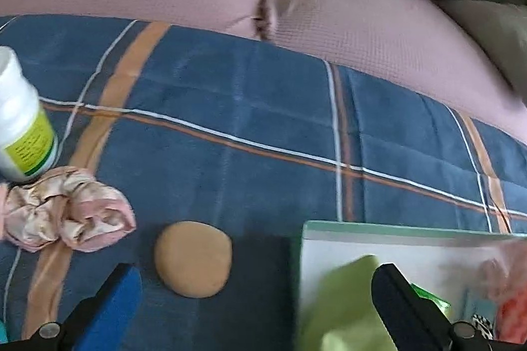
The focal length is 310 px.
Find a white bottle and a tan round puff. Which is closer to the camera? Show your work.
White bottle: at (6, 115), depth ≈ 14.3 cm
Tan round puff: at (193, 259), depth ≈ 18.4 cm
Comparison: 14.3 < 18.4
Answer: white bottle
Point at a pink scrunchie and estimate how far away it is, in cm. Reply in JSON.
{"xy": [66, 209], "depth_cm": 17.0}
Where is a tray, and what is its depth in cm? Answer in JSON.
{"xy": [396, 232], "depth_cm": 21.2}
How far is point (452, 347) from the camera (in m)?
0.062
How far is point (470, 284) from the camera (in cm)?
22.5
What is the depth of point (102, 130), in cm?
22.6
